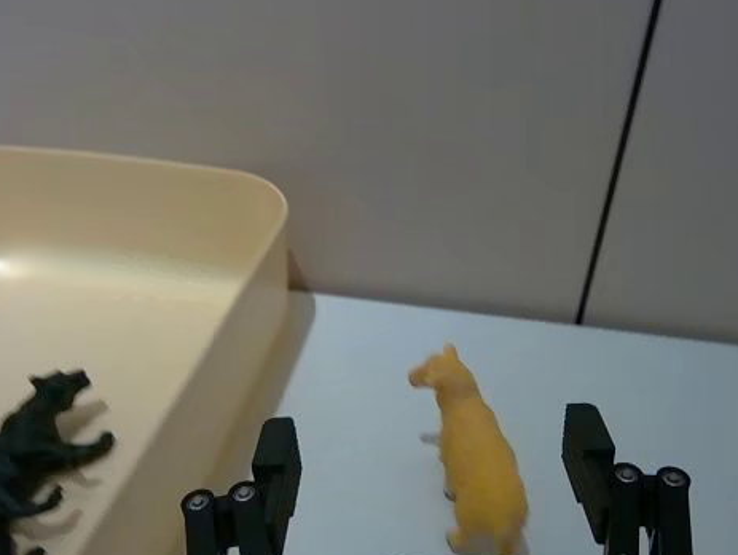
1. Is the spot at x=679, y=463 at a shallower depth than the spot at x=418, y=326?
yes
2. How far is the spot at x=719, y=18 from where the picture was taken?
Looks like 11.5 inches.
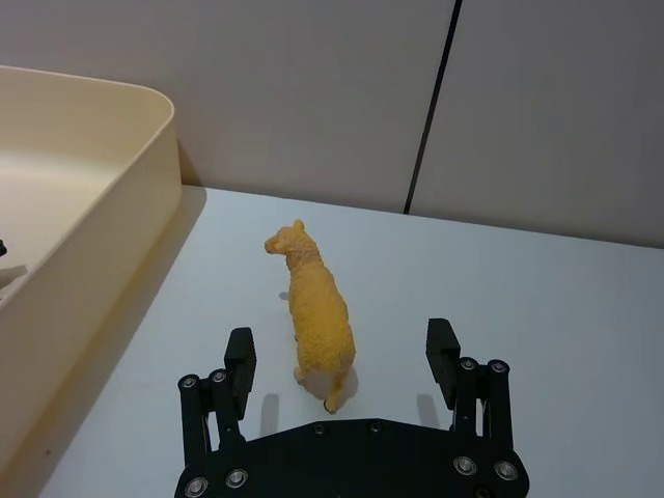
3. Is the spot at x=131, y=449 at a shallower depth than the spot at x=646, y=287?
yes
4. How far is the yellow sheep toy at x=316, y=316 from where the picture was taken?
Looks like 7.6 inches.
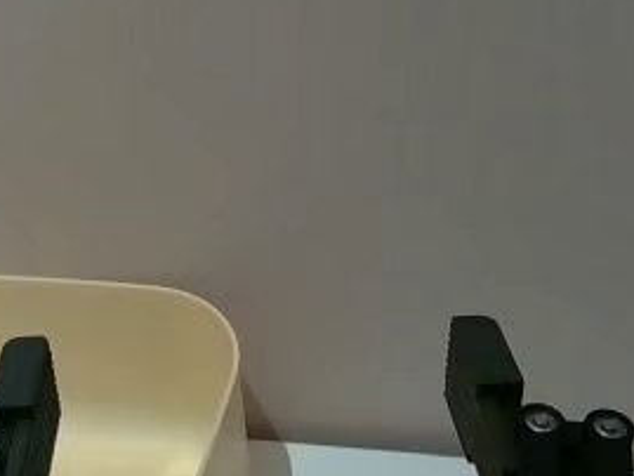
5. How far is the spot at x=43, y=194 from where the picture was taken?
Looks like 14.8 inches.
